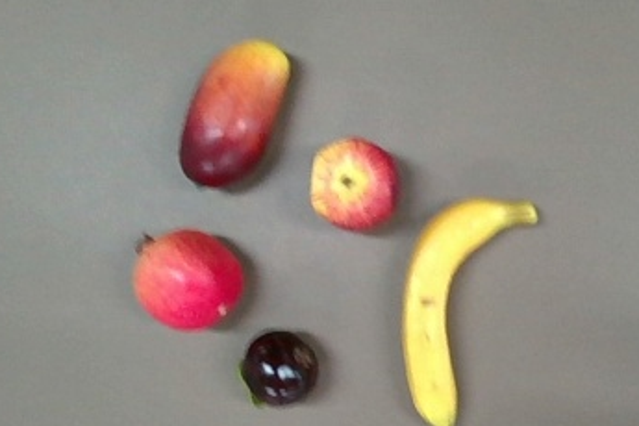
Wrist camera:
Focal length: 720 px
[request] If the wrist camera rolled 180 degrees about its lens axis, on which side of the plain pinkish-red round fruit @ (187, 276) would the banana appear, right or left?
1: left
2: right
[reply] 1: left
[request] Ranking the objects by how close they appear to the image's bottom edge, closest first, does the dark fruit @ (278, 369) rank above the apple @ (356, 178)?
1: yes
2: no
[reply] 1: yes
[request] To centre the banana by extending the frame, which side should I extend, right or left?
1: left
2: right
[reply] 2: right
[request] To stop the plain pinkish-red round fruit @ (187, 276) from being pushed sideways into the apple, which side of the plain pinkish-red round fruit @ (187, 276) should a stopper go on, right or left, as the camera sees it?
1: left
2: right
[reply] 2: right
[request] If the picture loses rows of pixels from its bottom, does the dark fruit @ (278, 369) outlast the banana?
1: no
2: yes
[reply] 1: no
